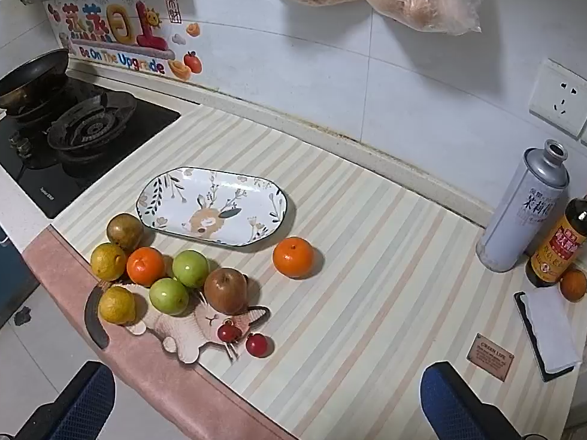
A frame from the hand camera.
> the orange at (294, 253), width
6.0 cm
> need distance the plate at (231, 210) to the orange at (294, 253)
17.0 cm
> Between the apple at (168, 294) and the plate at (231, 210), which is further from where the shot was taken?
The plate
